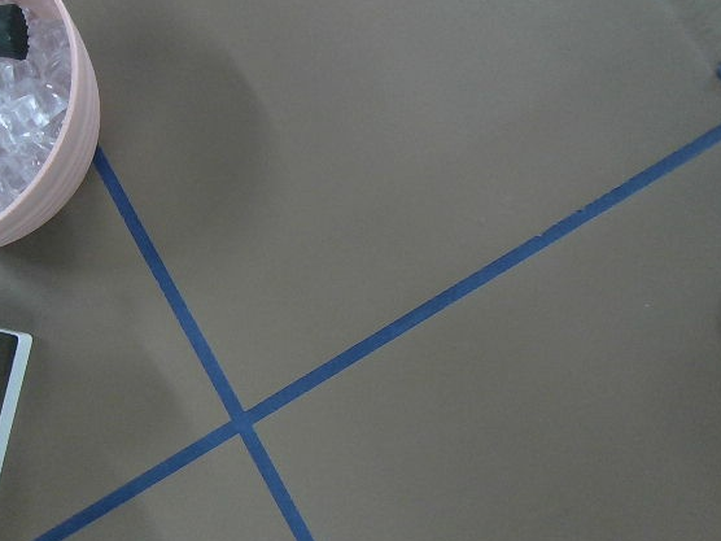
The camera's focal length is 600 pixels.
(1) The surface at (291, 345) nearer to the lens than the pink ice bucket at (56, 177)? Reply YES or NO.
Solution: NO
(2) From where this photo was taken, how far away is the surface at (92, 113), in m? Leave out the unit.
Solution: 0.371
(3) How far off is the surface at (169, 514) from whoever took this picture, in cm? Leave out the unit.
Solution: 39.3
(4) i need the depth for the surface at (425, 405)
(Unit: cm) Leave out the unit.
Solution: 39.8
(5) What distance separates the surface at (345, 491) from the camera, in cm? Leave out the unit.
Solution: 39.2
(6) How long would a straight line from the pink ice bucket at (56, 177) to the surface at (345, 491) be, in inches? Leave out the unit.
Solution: 10.4
